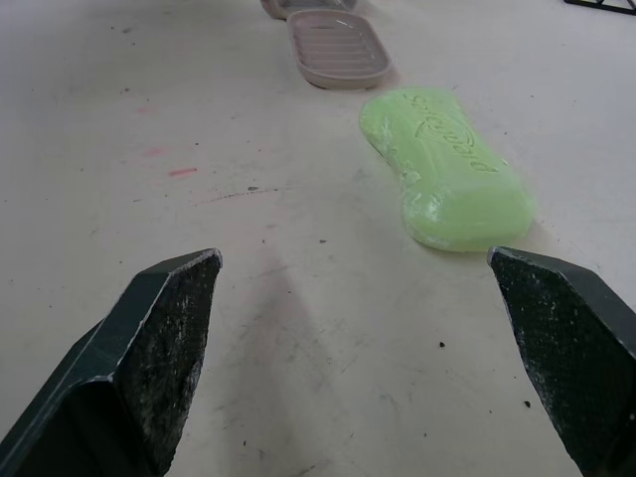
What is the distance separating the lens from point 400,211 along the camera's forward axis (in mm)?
159

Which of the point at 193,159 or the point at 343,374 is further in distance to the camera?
the point at 193,159

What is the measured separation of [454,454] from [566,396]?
37 mm

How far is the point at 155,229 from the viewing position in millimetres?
138

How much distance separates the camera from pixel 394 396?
4.15 inches

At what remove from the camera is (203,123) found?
186mm

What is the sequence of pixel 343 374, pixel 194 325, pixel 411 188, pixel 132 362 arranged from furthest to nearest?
1. pixel 411 188
2. pixel 343 374
3. pixel 194 325
4. pixel 132 362

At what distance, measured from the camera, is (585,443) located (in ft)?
0.22

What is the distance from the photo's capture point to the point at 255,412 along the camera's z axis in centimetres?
9.9

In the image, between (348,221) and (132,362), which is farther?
(348,221)

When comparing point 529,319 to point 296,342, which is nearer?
point 529,319

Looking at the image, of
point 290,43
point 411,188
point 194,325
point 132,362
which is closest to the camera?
point 132,362

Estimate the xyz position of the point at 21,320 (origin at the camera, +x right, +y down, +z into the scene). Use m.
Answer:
(-0.085, 0.023, 0.110)

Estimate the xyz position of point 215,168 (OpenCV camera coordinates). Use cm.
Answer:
(-4.4, -3.0, 16.4)

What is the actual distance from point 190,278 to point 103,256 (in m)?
0.06

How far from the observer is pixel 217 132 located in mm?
182

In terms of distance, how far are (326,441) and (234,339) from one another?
0.123ft

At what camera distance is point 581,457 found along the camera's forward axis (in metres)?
0.07

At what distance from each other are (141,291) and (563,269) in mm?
80

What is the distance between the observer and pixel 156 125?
0.18m

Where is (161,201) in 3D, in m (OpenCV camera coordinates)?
(-0.060, -0.014, 0.148)

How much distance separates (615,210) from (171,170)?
0.20m
